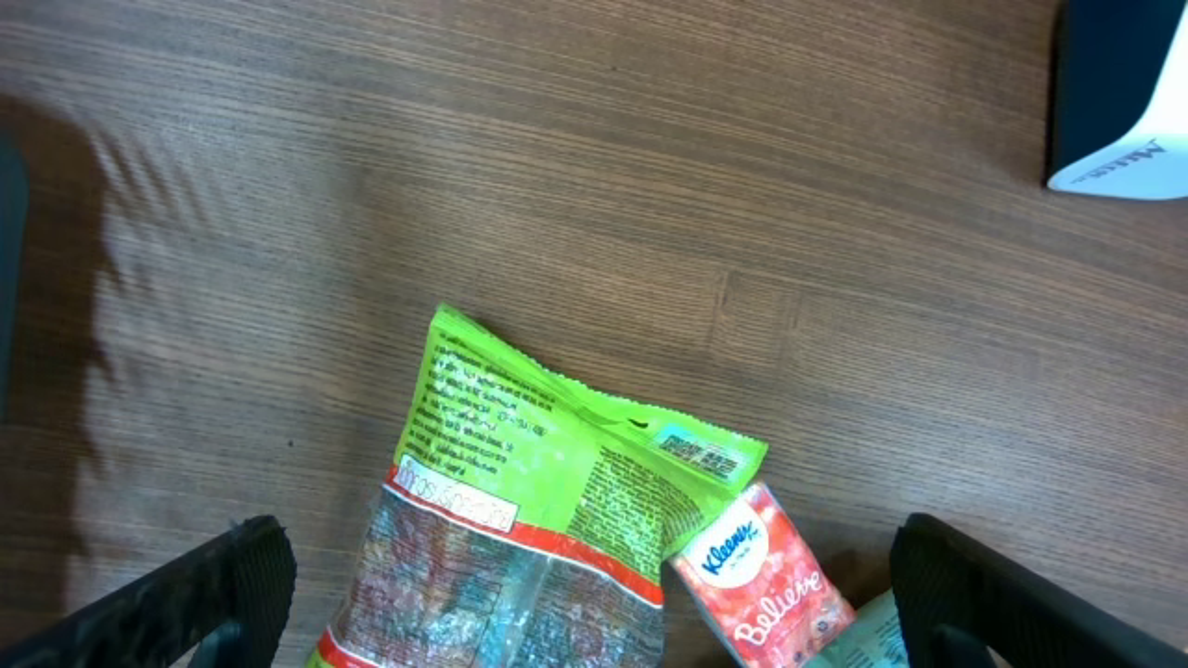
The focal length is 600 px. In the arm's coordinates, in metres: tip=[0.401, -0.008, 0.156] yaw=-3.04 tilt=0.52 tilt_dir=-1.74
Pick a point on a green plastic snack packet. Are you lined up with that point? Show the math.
Green plastic snack packet: at (559, 481)
Spot straight below the gripper: (540, 440)
Gap right in the picture ≈ 0.008 m
Gap up in the picture ≈ -0.015 m
Picture right, in the arm's axes = (cos(yaw), sin(yaw)) = (cos(-3.04), sin(-3.04)) = (-0.995, -0.101)
Picture up, in the arm's axes = (-sin(yaw), cos(yaw)) = (0.101, -0.995)
Move = gap right · picture right + gap up · picture up = 0.008 · (-0.995, -0.101) + (-0.015) · (0.101, -0.995) = (-0.009, 0.014) m
Target = tip + move = (0.401, -0.008) + (-0.009, 0.014) = (0.392, 0.006) m
Distance to move = √((-0.009)² + 0.014²) = 0.017 m
Lined up (within 0.02 m)? 0.017 < 0.02, so yes
